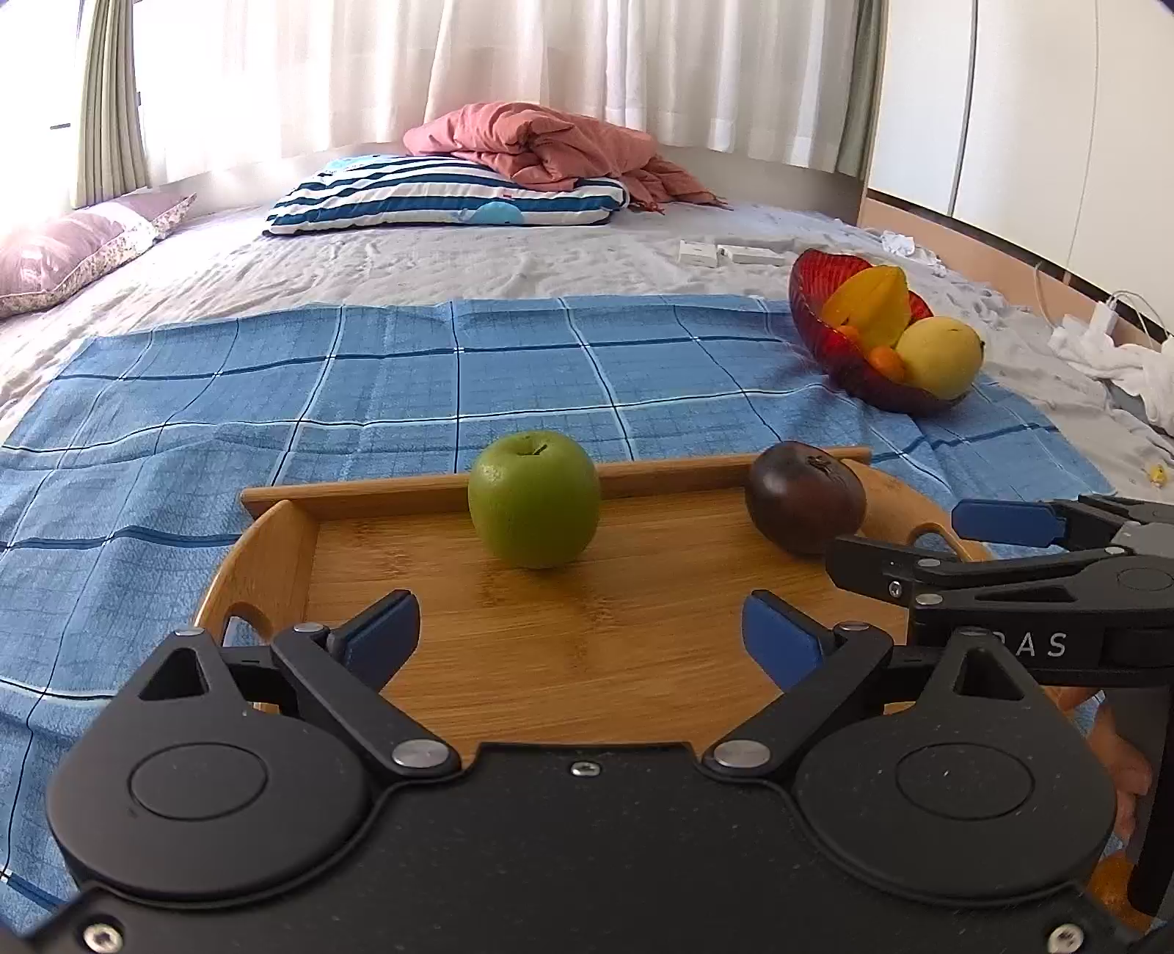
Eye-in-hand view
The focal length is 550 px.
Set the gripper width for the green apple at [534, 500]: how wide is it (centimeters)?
5.6 cm

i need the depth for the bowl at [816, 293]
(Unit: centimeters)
49.0 cm

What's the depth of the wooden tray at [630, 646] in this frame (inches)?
8.6 in

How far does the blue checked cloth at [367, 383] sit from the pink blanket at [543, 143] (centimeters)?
74.4 cm

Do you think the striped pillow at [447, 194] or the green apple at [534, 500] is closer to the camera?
the green apple

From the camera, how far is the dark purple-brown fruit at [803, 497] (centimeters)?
25.1 cm

